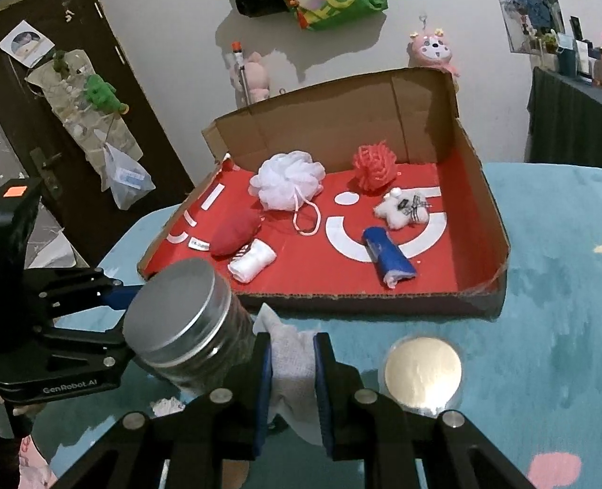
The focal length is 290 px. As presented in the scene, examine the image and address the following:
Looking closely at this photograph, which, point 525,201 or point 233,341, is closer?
point 233,341

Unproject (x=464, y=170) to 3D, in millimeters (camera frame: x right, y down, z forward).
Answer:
(184, -86, 283)

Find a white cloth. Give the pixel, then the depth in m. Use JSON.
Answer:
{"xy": [291, 356], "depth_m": 0.112}

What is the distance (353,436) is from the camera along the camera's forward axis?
0.205ft

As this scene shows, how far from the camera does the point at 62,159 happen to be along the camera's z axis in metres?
0.903

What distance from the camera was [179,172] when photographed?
1.573 m

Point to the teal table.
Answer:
(574, 342)

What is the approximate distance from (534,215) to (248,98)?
44.66 inches

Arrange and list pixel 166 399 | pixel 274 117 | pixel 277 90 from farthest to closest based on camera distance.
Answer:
pixel 277 90 > pixel 274 117 > pixel 166 399

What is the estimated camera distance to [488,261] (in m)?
0.187

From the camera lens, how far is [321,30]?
90.9cm

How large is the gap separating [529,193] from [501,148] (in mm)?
986

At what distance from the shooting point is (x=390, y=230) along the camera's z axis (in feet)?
0.970

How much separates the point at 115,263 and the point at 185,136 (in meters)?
1.191

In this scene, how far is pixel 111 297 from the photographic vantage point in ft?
0.579

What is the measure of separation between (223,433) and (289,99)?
0.404 meters

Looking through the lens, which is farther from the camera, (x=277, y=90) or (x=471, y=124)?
(x=277, y=90)

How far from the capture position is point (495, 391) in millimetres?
143

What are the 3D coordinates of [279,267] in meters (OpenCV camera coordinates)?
(-0.022, 0.024, 0.303)
